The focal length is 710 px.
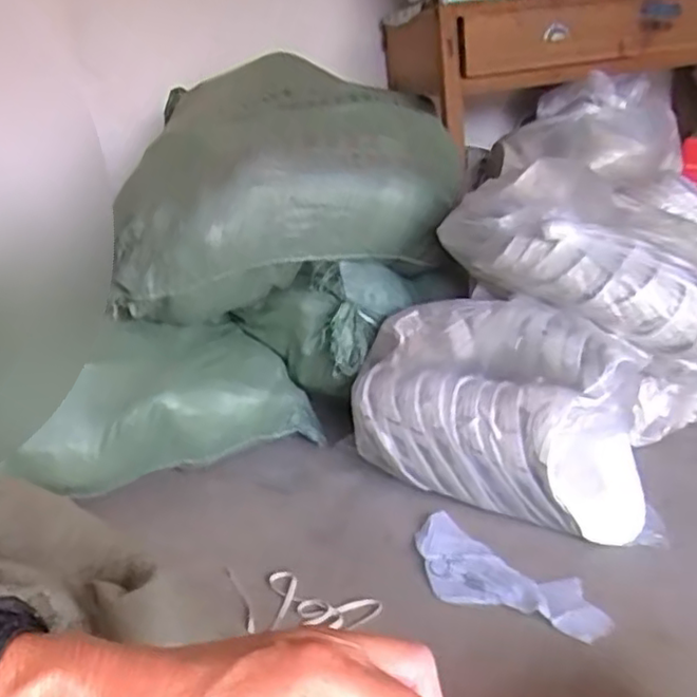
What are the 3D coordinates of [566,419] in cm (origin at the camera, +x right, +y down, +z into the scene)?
(29.6, 9.7, 95.8)

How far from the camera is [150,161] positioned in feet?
4.977

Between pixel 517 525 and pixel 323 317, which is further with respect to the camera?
pixel 323 317

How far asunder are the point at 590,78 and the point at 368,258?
0.629 m

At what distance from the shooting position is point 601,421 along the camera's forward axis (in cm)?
97.3

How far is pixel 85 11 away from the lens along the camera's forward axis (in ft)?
5.334

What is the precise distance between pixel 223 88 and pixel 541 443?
3.364 ft

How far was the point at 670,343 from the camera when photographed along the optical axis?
0.993m

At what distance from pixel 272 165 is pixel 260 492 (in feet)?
2.034

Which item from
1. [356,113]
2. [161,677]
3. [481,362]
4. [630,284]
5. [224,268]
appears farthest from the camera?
[356,113]

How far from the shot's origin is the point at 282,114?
1377mm

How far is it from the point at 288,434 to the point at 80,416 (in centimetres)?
37.7

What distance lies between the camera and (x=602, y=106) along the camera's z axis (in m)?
1.369

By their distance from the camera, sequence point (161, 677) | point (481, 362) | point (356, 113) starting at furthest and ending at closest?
point (356, 113) → point (481, 362) → point (161, 677)

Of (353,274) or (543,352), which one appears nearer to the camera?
(543,352)

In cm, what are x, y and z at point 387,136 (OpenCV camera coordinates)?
(7.7, -42.2, 140.6)

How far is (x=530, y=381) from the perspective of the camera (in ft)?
3.345

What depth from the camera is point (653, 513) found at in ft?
3.275

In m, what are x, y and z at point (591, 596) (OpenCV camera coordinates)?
(0.311, 0.316, 0.900)

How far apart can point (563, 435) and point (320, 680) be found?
0.797 meters

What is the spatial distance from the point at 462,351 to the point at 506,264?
157mm

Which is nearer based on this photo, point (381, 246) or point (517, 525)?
point (517, 525)

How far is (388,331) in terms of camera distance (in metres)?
1.204
